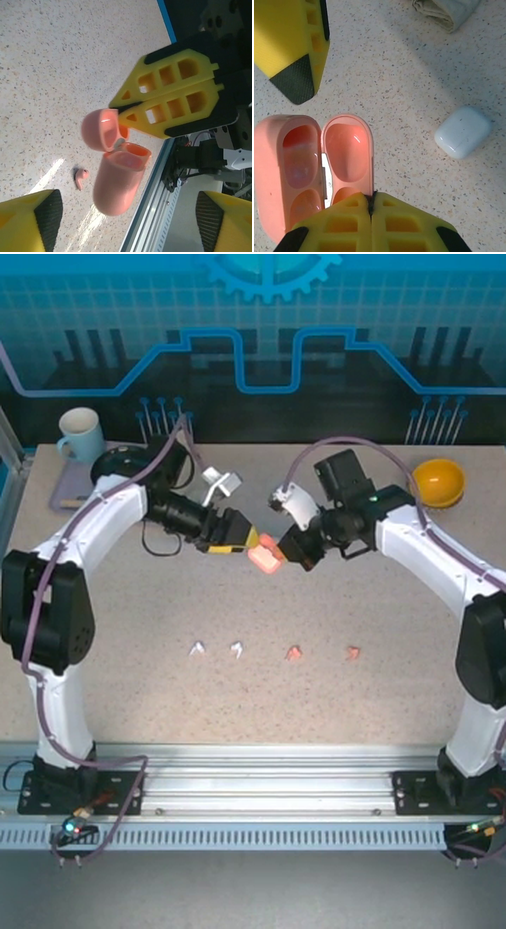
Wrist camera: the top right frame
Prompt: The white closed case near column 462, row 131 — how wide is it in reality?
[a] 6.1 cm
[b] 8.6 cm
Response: [a] 6.1 cm

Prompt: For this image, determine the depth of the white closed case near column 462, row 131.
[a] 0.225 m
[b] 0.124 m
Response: [a] 0.225 m

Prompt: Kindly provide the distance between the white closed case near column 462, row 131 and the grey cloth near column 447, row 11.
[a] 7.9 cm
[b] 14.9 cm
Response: [b] 14.9 cm

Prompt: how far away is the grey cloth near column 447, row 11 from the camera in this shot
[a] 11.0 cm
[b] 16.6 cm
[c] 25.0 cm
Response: [c] 25.0 cm

